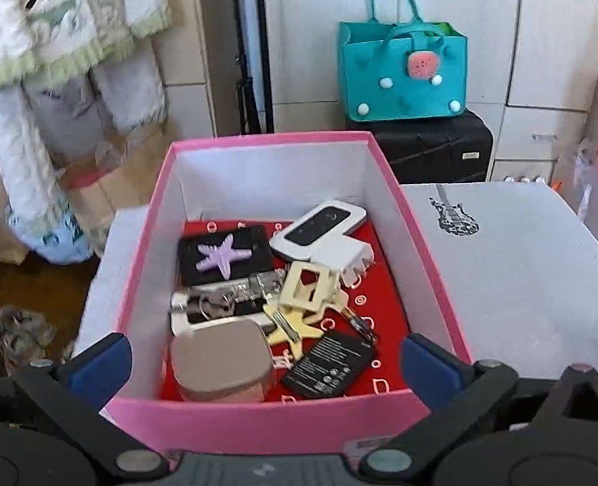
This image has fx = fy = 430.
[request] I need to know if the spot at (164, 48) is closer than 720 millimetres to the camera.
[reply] No
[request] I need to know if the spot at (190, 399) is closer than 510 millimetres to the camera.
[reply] Yes
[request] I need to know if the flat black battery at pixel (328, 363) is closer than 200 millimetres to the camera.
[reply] No
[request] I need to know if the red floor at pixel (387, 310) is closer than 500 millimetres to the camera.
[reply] Yes
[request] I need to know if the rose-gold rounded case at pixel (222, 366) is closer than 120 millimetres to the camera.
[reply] No
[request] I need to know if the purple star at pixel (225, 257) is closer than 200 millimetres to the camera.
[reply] No
